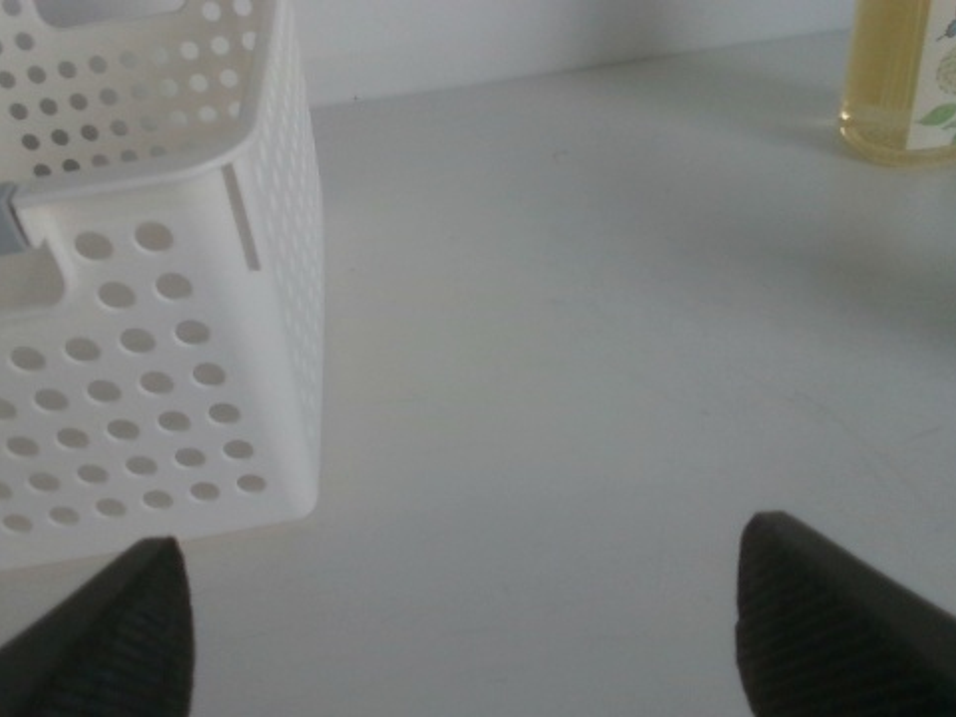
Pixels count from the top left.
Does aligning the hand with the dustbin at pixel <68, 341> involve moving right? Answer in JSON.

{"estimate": false}

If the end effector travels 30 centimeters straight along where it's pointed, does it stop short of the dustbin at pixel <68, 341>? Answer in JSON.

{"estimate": false}

